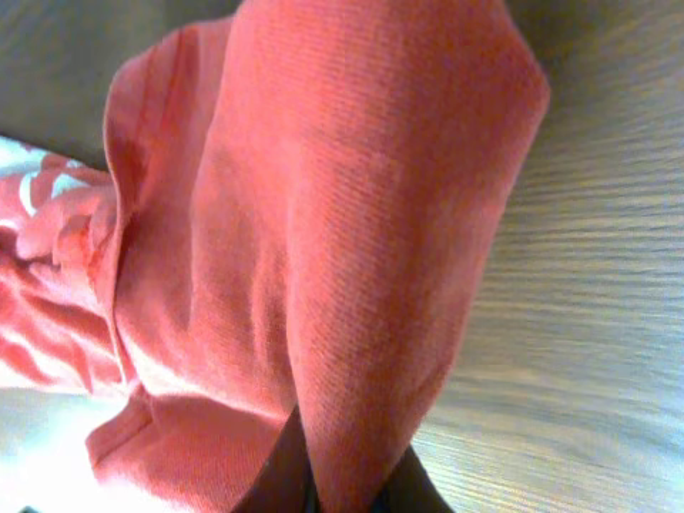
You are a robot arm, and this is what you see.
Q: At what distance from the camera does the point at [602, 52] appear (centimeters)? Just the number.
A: 9.3
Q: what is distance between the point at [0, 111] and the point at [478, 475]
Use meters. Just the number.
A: 0.293
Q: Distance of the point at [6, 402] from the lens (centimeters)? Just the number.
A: 50.0
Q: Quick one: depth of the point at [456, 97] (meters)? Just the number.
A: 0.085
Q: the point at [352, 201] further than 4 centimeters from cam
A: Yep
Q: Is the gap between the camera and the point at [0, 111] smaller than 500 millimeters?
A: Yep
